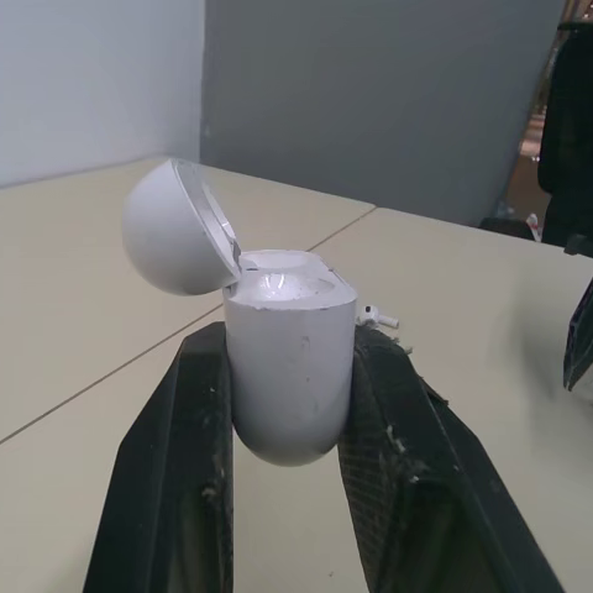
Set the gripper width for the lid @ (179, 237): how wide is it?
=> The estimated width of the lid @ (179, 237) is 1.6 centimetres.
